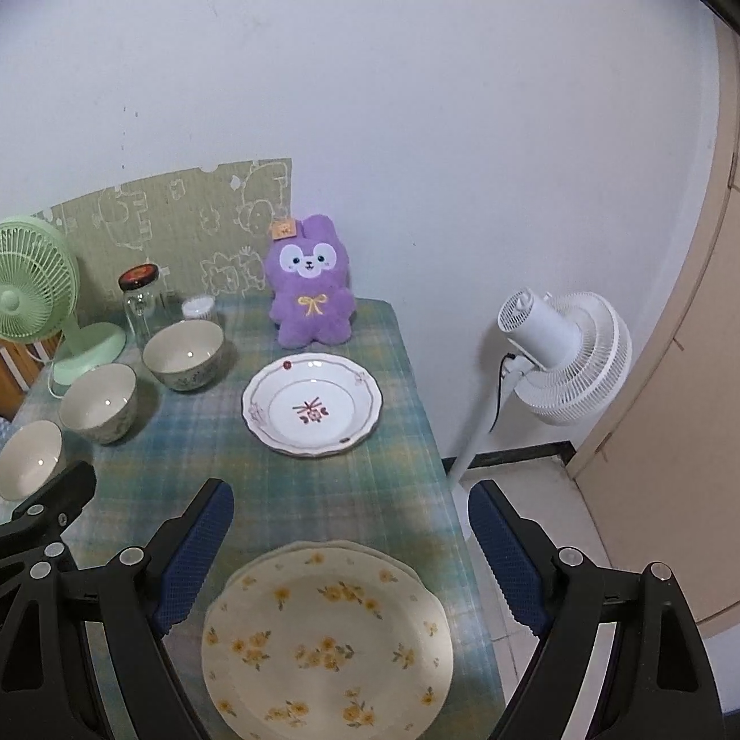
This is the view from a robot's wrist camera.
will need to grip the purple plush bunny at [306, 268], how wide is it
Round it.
12cm
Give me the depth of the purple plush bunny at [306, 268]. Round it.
52cm
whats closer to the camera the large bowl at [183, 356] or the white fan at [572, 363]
the large bowl
